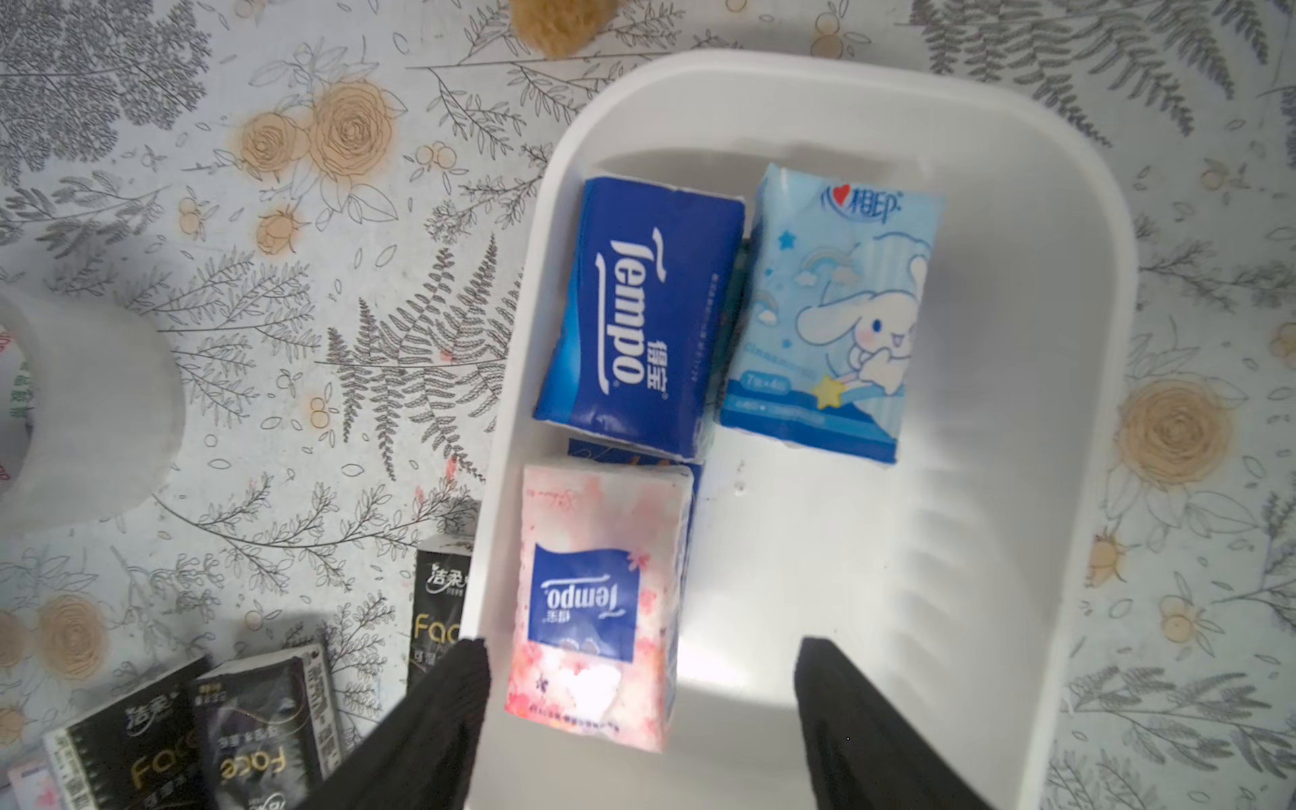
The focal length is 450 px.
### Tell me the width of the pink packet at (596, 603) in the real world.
I'd estimate 1.9 in.

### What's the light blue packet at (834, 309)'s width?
About 1.8 in, judging by the image.

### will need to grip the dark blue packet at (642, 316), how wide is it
My estimate is 1.8 in.

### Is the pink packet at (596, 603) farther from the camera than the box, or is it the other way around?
The box is more distant.

